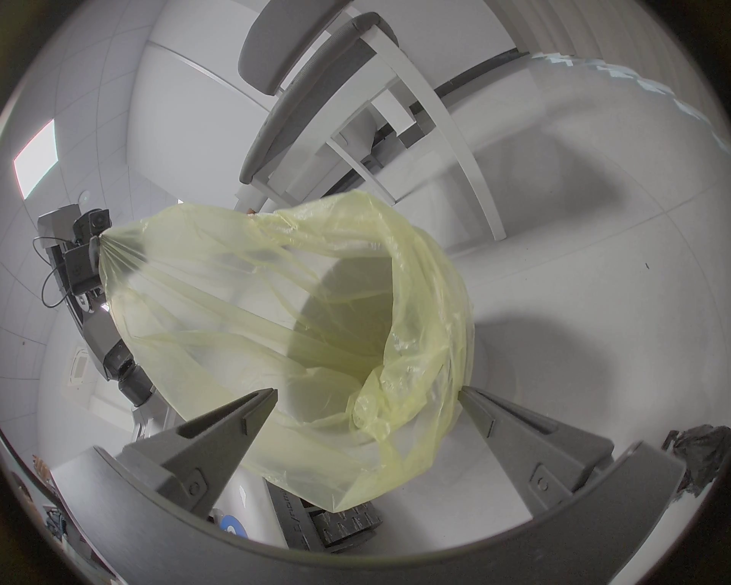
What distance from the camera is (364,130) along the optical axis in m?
1.040

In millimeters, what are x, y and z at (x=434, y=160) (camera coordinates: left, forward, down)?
(-287, 697, -556)

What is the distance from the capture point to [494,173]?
43.3 cm

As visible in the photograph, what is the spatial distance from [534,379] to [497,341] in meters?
0.086

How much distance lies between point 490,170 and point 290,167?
1.743 ft

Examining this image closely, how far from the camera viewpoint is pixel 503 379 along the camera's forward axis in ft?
0.812

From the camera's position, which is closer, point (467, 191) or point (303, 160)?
point (303, 160)

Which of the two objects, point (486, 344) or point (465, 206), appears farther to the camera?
point (465, 206)

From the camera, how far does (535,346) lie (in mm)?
234

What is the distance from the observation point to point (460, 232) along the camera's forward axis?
0.441 meters

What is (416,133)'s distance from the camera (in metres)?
0.882

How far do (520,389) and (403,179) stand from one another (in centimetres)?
87.5

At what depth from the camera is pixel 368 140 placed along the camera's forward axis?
3.530 feet

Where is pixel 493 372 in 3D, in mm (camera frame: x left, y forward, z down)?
(-203, 264, 123)

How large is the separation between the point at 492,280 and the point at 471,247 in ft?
0.330

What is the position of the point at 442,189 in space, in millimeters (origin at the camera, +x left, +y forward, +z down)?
(-253, 569, -342)

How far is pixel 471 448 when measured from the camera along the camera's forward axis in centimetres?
22.6

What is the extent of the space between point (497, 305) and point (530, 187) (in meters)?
0.308

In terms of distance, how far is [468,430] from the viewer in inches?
9.62

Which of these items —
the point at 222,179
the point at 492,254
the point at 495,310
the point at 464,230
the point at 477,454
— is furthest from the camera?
the point at 222,179

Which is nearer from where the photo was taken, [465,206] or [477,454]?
[477,454]

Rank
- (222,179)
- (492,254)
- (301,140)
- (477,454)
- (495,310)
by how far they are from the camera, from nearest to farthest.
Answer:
(477,454), (301,140), (495,310), (492,254), (222,179)

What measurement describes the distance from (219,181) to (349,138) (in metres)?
1.972
